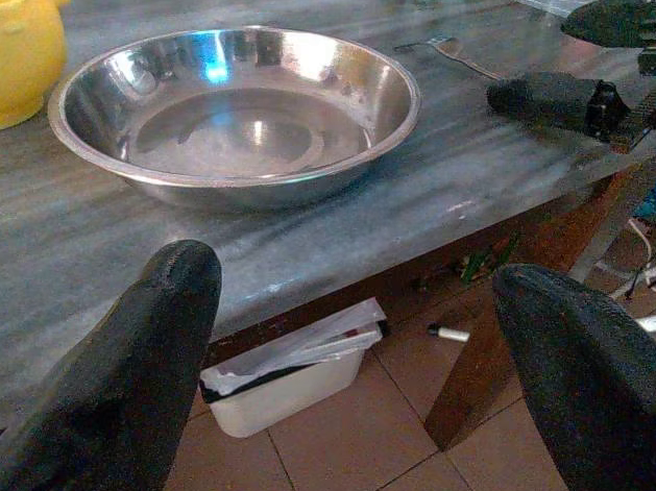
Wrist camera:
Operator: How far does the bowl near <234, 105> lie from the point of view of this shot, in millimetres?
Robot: 238 mm
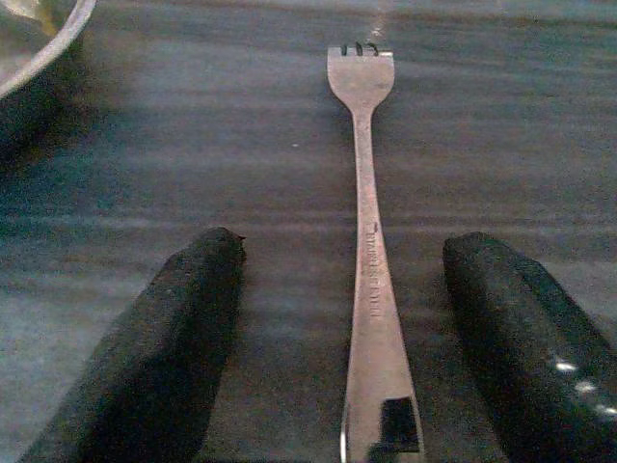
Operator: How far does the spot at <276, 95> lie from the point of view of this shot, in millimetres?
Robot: 134 mm
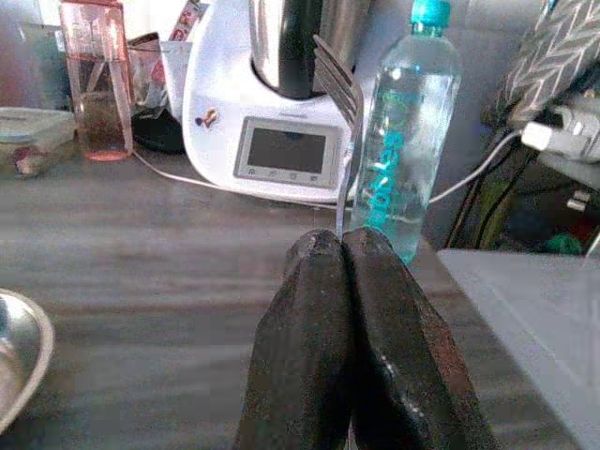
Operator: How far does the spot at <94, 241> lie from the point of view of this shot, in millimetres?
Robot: 342 mm
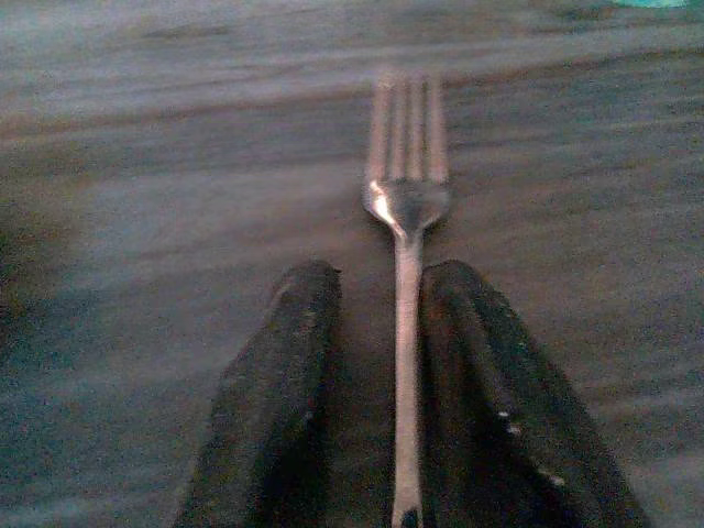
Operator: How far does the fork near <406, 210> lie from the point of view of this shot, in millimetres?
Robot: 123 mm
